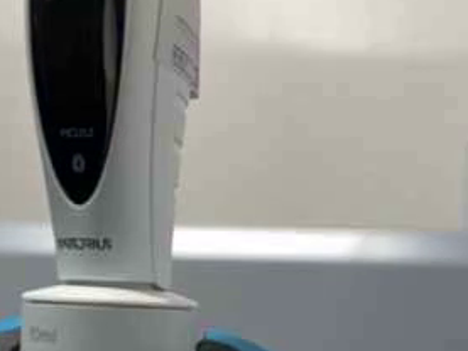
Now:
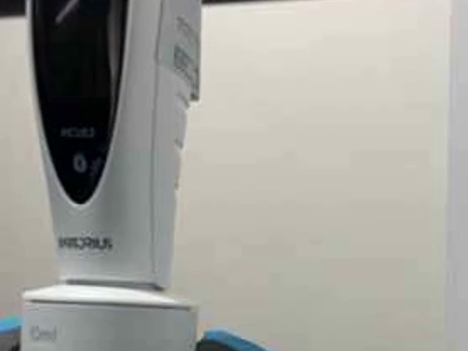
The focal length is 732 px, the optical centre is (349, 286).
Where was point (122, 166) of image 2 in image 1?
moved
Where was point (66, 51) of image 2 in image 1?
on the gripper
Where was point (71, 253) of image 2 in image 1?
moved
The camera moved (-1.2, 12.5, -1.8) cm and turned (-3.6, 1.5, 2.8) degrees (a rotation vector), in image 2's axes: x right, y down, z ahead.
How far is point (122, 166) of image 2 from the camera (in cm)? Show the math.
In image 1: it moved, so can't triangulate
Depth ≈ 11.0 cm
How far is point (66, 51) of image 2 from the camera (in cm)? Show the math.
In image 1: it moves with the camera, so can't triangulate
Depth ≈ 10.7 cm
